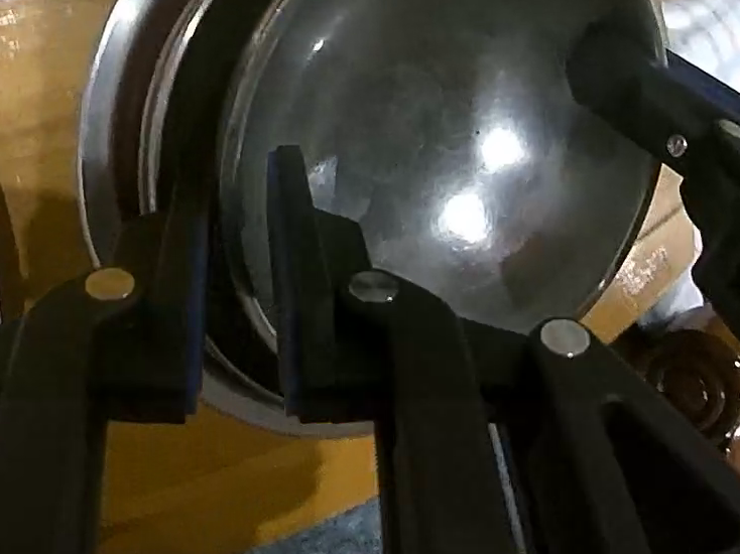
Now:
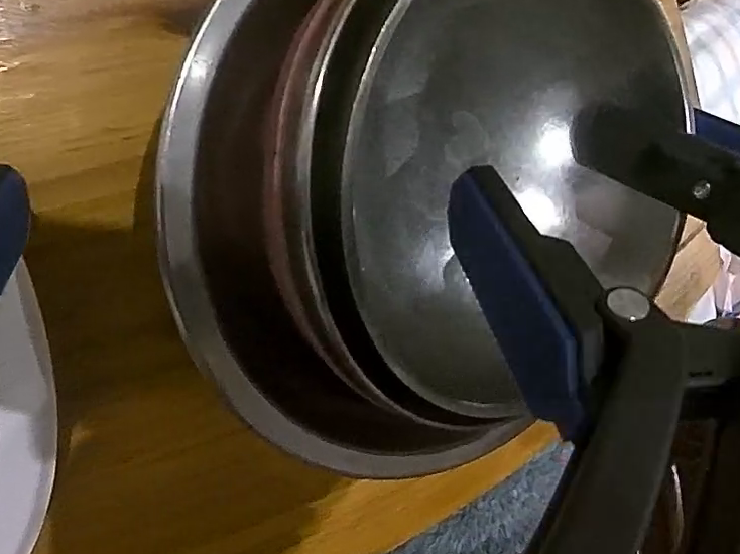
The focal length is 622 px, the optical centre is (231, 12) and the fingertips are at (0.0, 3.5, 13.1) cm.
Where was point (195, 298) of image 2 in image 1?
[112, 243]
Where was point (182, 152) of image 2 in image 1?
[102, 107]
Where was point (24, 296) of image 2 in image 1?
out of view
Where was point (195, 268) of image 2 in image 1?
[110, 215]
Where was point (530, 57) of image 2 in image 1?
[488, 19]
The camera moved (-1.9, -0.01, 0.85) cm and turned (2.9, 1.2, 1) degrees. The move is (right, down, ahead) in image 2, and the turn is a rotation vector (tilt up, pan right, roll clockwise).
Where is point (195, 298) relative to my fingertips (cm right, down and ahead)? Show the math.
In image 1: (112, 243)
Lens distortion: large, but it mostly cancels out here
With the camera's turn undone = (112, 243) rotated by (-2.9, -1.2, -1) degrees = (100, 283)
Disparity in x = 100 - 195 = -95 px
Pixels from centre = 100 - 231 = -131 px
Depth = (focal length * move right - pixels from centre * move ahead) / disparity = (622 * (-1.9) - (-131) * 0.85) / (-95) = (-1181.8 - (-111.35)) / (-95) = -1070.45 / (-95) = 11.3 cm
Right of the camera ≈ -0.7 cm
Down from the camera ≈ 5.6 cm
From the fingertips = (right, down, depth) - fingertips = (-0.7, 5.6, 11.3) - (0.0, 3.5, 13.1) = (-0.7, 2.1, -1.8) cm
Would closing now pinch that exact spot? maybe
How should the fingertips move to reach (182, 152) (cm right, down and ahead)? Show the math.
In image 1: (102, 107)
Lens distortion: small
With the camera's turn undone = (102, 107) rotated by (-2.9, -1.2, -1) degrees = (89, 142)
Disparity in x = 89 - 182 = -93 px
Pixels from centre = 89 - 231 = -142 px
Depth = (focal length * move right - pixels from centre * move ahead) / disparity = (622 * (-1.9) - (-142) * 0.85) / (-93) = (-1181.8 - (-120.7)) / (-93) = -1061.1 / (-93) = 11.4 cm
Right of the camera = (x - centre x) * depth / focal length = (182 - 231) * 11.4 / 622 = -0.9 cm
Down from the camera = (y - centre y) * depth / focal length = (152 - 12) * 11.4 / 622 = 2.6 cm
From the fingertips = (right, down, depth) - fingertips = (-0.9, 2.6, 11.4) - (0.0, 3.5, 13.1) = (-0.9, -0.9, -1.7) cm
Would closing now pinch that exact spot? maybe
